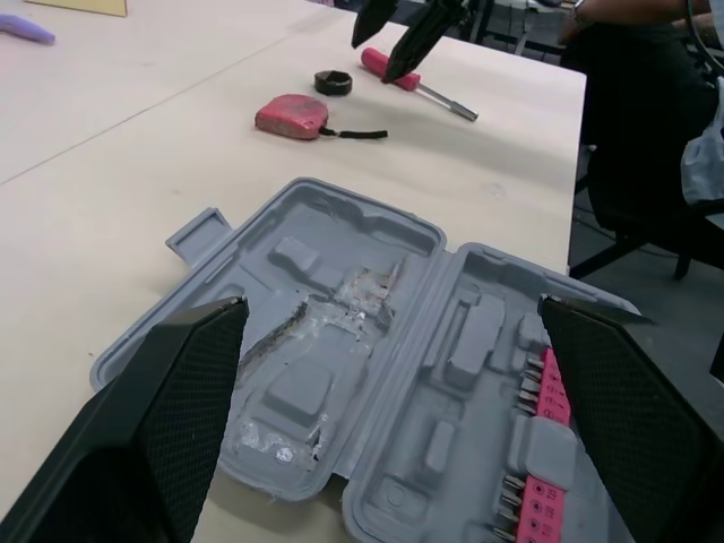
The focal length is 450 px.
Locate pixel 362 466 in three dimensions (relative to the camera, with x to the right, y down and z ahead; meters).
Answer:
(0.000, 0.082, 0.190)

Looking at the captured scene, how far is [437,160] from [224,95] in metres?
0.229

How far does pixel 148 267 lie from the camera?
0.906ft

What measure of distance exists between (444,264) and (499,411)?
0.099 m

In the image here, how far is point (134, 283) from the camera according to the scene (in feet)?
0.873

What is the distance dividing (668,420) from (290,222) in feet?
0.885

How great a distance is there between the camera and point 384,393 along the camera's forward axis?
0.710 ft

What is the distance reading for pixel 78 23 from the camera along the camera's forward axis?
540 millimetres

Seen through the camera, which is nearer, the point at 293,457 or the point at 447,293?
the point at 293,457

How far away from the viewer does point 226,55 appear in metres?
0.531

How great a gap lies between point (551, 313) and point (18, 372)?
24.5cm

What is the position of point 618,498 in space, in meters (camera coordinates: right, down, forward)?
(0.044, 0.038, 0.075)

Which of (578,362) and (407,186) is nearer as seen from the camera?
(578,362)

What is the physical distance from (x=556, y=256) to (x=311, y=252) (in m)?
0.190

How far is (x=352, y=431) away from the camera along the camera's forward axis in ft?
0.665

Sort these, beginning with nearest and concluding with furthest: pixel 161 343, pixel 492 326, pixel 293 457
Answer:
pixel 161 343 → pixel 293 457 → pixel 492 326

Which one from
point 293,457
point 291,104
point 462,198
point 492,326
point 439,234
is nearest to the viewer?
point 293,457

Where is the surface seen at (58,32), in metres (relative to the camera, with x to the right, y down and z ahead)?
(-0.354, -0.284, 0.513)

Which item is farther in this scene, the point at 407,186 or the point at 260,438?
the point at 407,186

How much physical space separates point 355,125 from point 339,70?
0.457 ft

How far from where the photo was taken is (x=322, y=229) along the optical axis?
0.310m

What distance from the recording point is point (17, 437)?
7.73 inches

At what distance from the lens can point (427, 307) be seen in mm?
258
